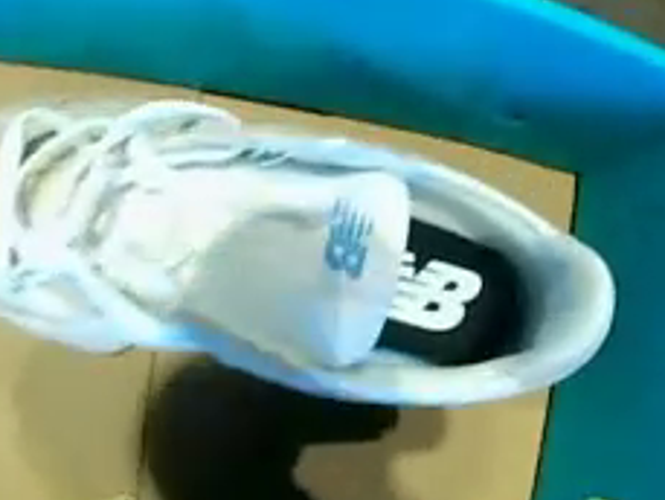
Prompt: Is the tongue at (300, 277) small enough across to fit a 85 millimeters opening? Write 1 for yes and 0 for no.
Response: 1

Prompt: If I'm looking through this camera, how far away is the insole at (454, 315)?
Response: 261 millimeters.

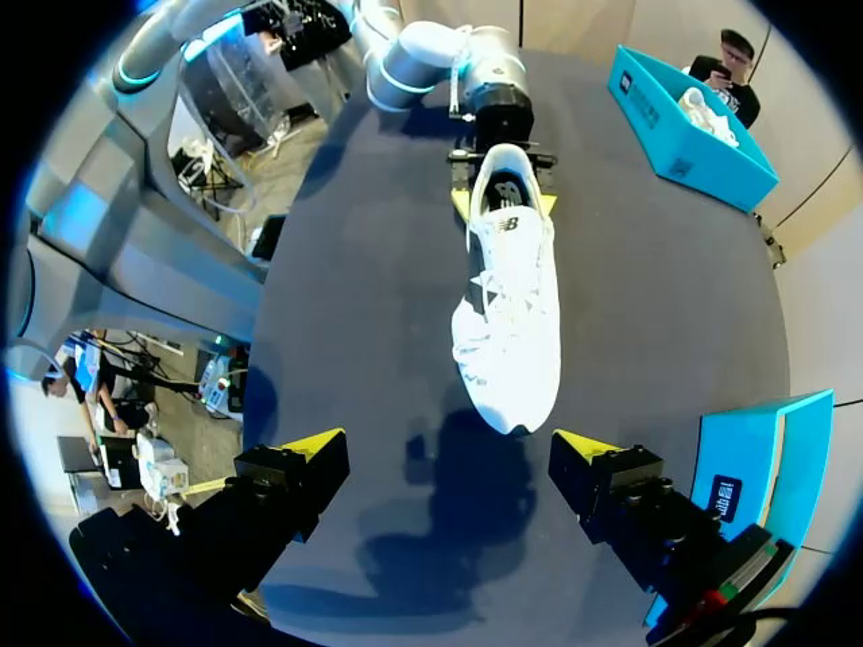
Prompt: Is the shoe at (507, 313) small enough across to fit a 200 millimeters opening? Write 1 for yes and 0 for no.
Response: 1

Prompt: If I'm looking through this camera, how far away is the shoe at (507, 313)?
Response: 240 millimeters.

